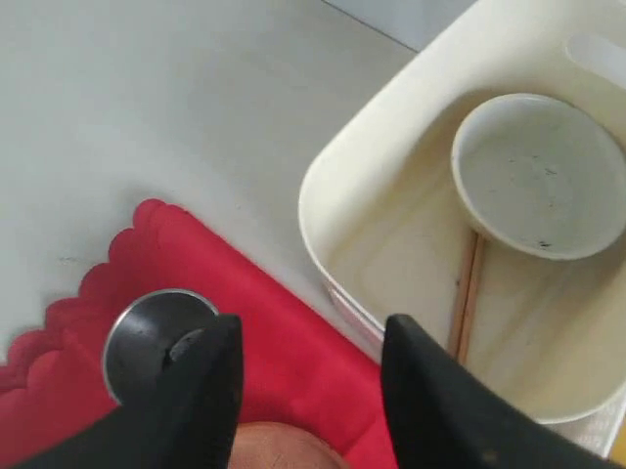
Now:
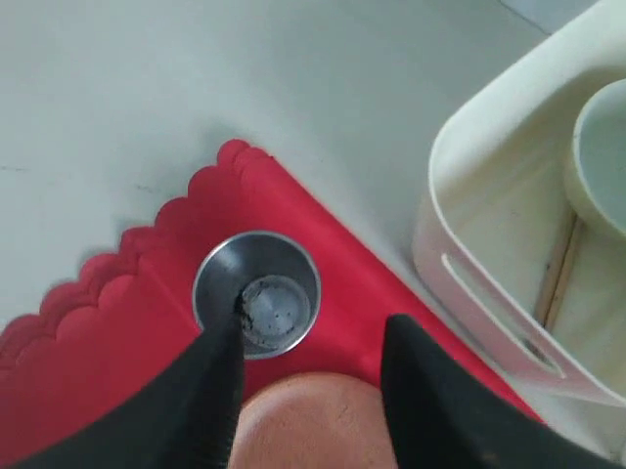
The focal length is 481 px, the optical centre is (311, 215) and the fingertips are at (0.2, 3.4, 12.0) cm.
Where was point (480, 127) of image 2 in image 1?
[358, 162]
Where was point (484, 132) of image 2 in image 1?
[365, 166]
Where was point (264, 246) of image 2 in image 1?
[176, 304]
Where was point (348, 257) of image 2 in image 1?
[268, 300]
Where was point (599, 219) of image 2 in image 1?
[487, 233]
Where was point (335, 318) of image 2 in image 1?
[259, 364]
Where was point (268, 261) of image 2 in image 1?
[186, 318]
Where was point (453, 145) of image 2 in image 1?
[331, 183]
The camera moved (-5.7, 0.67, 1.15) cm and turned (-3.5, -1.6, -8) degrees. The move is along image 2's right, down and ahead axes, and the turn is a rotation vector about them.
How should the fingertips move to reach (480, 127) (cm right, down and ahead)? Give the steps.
Same point in image 1: (358, 162)
Lens distortion: small
Corrected for the turn = (358, 162) rotated by (3.5, 1.6, 8) degrees = (381, 140)
Shift in x = 381 − 480 = -99 px
Pixels from centre = 381 − 311 = 70 px
Depth = (focal length × move right − pixels from centre × move ahead) ÷ shift = (481 × (-5.7) − 70 × 1.15) ÷ (-99) = (-2741.7 − 80.5) ÷ (-99) = -2822.2 ÷ (-99) = 28.5 cm
Right of the camera = (x − centre x) × depth ÷ focal length = (480 − 311) × 28.5 ÷ 481 = 10.0 cm
Down from the camera = (y − centre y) × depth ÷ focal length = (127 − 215) × 28.5 ÷ 481 = -5.2 cm
From the fingertips = (right, down, depth) − fingertips = (10.0, -5.2, 28.5) − (0.2, 3.4, 12.0) = (9.8, -8.6, 16.5) cm
Between the fingers? no
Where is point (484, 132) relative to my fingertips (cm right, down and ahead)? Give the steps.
Same point in image 1: (365, 166)
Lens distortion: small
Corrected for the turn = (365, 166) rotated by (3.5, 1.6, 8) degrees = (388, 145)
Shift in x = 388 − 484 = -96 px
Pixels from centre = 388 − 311 = 77 px
Depth = (focal length × move right − pixels from centre × move ahead) ÷ shift = (481 × (-5.7) − 77 × 1.15) ÷ (-96) = (-2741.7 − 88.55) ÷ (-96) = -2830.25 ÷ (-96) = 29.5 cm
Right of the camera = (x − centre x) × depth ÷ focal length = (484 − 311) × 29.5 ÷ 481 = 10.6 cm
Down from the camera = (y − centre y) × depth ÷ focal length = (132 − 215) × 29.5 ÷ 481 = -5.1 cm
From the fingertips = (right, down, depth) − fingertips = (10.6, -5.1, 29.5) − (0.2, 3.4, 12.0) = (10.4, -8.5, 17.5) cm
Between the fingers? no
